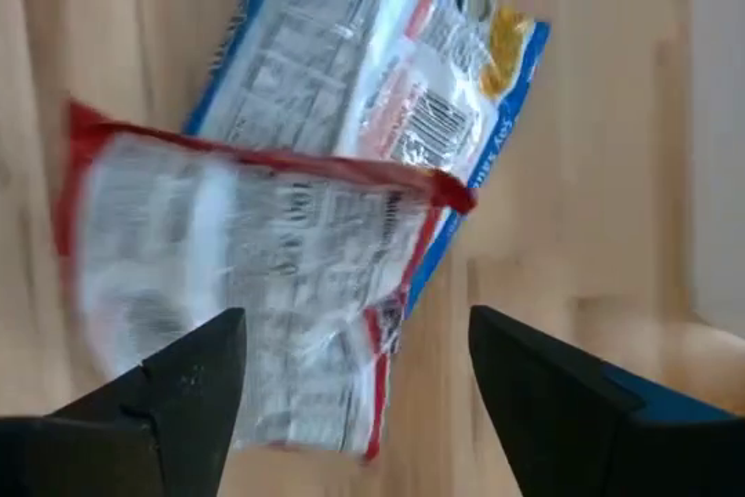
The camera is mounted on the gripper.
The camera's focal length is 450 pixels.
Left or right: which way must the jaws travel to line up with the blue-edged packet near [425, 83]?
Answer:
right
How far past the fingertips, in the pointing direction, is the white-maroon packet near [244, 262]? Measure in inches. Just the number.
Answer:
1.6
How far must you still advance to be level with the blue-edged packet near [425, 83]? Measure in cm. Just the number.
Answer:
7.6
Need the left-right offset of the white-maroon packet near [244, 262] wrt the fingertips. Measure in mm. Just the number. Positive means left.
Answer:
36
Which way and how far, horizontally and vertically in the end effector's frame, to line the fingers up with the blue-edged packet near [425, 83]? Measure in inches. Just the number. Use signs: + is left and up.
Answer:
-1.1, 2.2
